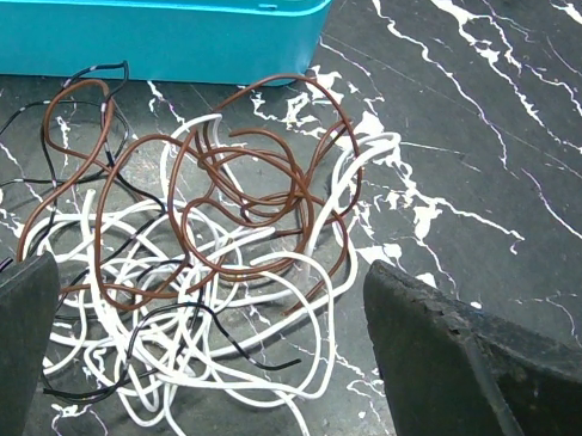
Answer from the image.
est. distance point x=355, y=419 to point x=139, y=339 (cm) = 9
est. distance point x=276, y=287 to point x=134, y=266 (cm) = 6
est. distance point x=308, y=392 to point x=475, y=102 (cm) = 17
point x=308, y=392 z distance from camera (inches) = 9
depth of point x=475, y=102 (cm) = 29
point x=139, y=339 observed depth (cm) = 21
